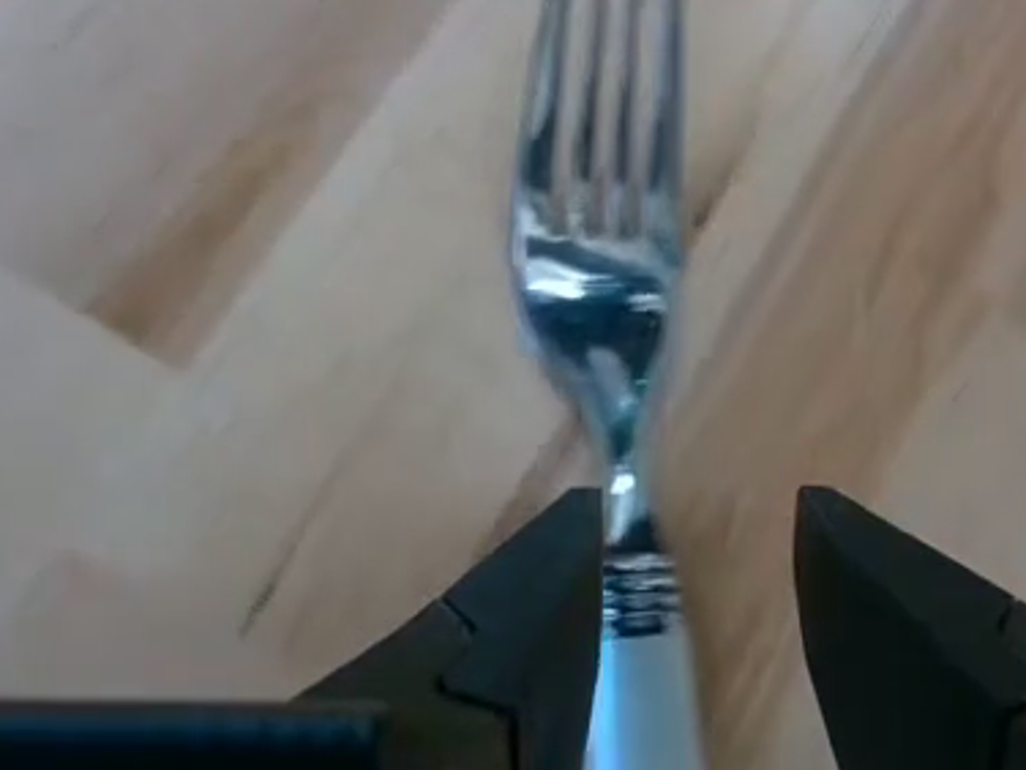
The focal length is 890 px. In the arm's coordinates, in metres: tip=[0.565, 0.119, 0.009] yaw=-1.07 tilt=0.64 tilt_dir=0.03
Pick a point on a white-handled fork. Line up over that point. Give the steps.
White-handled fork: pixel (612, 397)
Where the gripper would land: (683, 532)
Error right in the picture ≈ -0.011 m
Error up in the picture ≈ 0.017 m
Picture right, in the arm's axes = (cos(yaw), sin(yaw)) = (cos(-1.07), sin(-1.07)) = (0.480, -0.877)
Picture up, in the arm's axes = (-sin(yaw), cos(yaw)) = (0.877, 0.480)
Move = error right × picture right + error up × picture up = -0.011 × (0.480, -0.877) + 0.017 × (0.877, 0.480) = (0.010, 0.018) m
Goal = tip + move = (0.565, 0.119) + (0.010, 0.018) = (0.575, 0.137) m
Distance to move = √(0.010² + 0.018²) = 0.021 m
Lined up before the move (within 0.02 m)? 0.021 ≥ 0.02, so no
